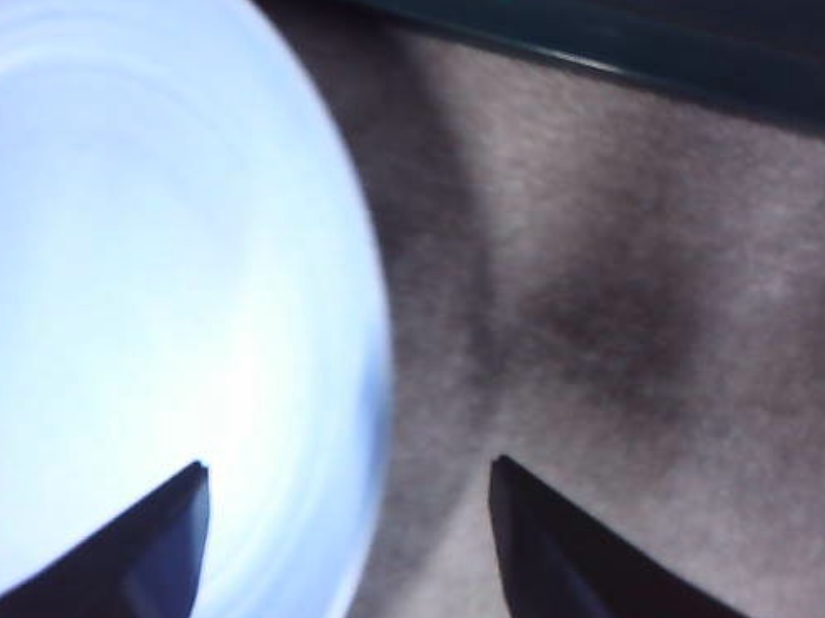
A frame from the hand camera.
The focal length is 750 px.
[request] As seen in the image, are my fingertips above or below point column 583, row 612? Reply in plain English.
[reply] In the image, the fingertips are above point column 583, row 612.
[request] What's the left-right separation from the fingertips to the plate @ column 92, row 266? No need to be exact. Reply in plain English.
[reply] 6 centimeters to the left.
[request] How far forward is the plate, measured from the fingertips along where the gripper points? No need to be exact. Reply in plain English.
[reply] Still 7 centimeters.
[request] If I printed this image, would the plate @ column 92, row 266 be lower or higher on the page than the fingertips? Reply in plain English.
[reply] In the image, the plate @ column 92, row 266 appears higher than the fingertips.
